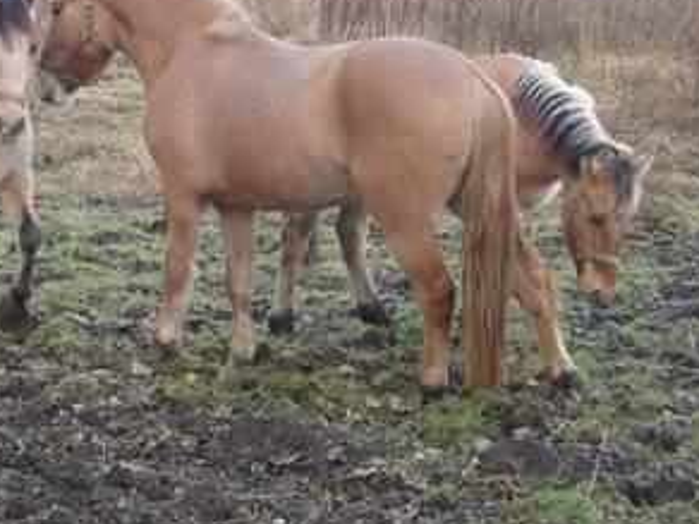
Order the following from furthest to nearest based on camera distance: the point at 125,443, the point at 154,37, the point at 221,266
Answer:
the point at 221,266 → the point at 154,37 → the point at 125,443

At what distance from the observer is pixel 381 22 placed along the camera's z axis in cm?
1409

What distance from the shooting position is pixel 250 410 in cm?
651

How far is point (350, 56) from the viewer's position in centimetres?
655

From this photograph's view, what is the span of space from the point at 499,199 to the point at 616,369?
1.15 metres

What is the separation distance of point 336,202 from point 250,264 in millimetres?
514

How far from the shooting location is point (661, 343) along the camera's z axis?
748 cm

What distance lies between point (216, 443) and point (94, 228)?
3.34 metres

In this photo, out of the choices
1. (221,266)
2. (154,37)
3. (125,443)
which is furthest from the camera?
(221,266)

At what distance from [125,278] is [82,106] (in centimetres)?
457

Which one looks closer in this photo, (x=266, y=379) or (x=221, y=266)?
(x=266, y=379)

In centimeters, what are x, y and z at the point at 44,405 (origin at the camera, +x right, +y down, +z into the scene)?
(-127, 60, 639)

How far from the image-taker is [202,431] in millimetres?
6249

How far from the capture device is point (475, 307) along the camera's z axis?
260 inches

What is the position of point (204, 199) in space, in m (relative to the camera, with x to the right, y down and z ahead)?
(-0.66, -0.28, 7.08)

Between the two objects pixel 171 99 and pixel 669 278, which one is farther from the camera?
pixel 669 278

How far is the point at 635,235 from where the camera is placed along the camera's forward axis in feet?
30.7

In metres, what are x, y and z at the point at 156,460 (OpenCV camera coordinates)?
(-0.74, 0.76, 5.95)

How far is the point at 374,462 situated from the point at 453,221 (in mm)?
3962

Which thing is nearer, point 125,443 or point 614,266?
point 125,443

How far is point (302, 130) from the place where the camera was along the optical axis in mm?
6612

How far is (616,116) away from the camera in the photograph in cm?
1229

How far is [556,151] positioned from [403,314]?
1.27 meters
